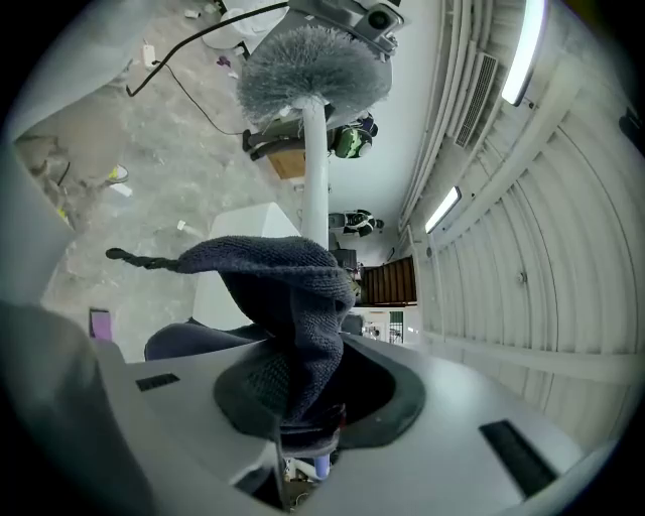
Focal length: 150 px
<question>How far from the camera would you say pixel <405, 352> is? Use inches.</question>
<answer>3 inches.</answer>
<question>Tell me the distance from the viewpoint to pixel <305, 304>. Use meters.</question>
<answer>0.08 meters, roughly.</answer>
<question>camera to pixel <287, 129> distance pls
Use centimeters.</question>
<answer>Looks like 122 centimeters.</answer>
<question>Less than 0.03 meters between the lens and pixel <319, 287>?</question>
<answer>no</answer>
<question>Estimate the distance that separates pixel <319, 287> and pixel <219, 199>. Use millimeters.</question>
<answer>Around 1503 millimeters, point to point.</answer>
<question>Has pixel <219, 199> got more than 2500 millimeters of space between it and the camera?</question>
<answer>no</answer>
